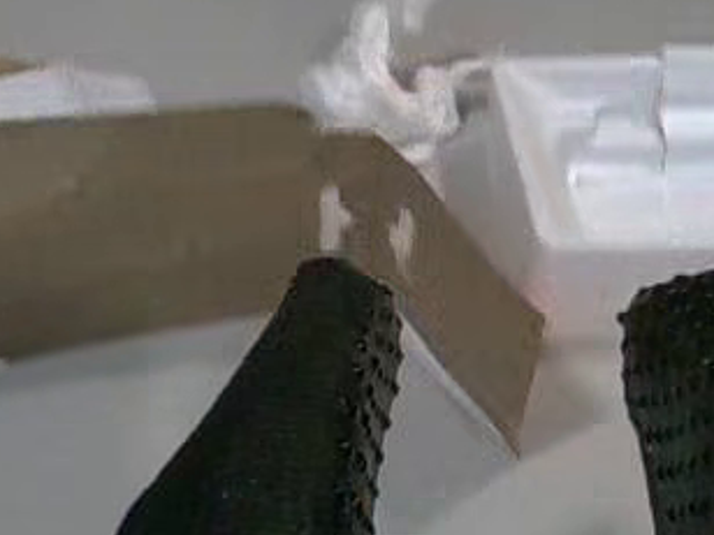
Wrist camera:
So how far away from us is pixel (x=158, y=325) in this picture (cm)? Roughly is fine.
From where the picture was taken, pixel (x=158, y=325) is about 24 cm away.
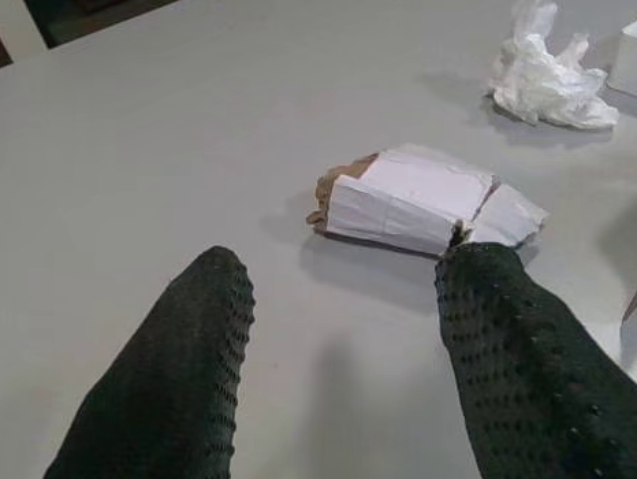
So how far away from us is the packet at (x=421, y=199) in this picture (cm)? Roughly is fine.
From where the picture was taken, the packet at (x=421, y=199) is about 23 cm away.
